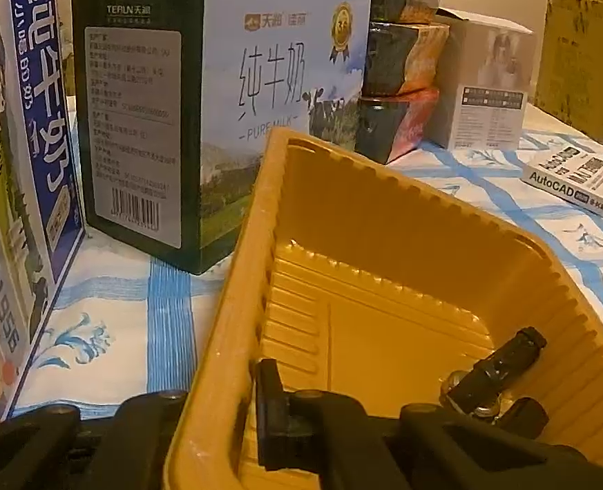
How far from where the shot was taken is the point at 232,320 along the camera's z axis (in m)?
0.136

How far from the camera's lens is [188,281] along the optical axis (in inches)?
13.48

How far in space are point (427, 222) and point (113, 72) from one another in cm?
23.0

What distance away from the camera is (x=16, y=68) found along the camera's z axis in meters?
0.232

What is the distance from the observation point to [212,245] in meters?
0.352

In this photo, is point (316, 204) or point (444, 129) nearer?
point (316, 204)

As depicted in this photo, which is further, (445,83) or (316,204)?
(445,83)

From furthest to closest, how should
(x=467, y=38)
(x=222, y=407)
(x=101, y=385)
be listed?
1. (x=467, y=38)
2. (x=101, y=385)
3. (x=222, y=407)

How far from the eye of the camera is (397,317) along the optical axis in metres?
0.307

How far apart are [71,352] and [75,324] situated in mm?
24

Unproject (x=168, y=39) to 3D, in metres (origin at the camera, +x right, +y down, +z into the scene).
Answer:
(-0.078, -0.124, 0.286)

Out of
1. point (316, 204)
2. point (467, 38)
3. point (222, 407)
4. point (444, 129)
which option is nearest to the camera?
point (222, 407)

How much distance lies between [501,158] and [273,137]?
476 mm

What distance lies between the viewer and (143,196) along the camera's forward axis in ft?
1.141

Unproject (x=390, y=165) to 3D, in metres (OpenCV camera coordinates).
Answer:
(0.105, -0.092, 0.593)

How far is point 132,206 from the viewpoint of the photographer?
0.356m

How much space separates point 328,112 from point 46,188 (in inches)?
10.34

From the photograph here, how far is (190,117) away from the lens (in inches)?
11.89

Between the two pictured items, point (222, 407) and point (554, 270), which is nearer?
point (222, 407)

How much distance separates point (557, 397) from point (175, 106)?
278 mm

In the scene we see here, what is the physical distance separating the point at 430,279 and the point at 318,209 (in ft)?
0.301

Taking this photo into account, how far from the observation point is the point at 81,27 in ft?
1.033

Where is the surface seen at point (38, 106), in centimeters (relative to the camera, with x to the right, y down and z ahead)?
(-15.6, -8.4, 27.2)
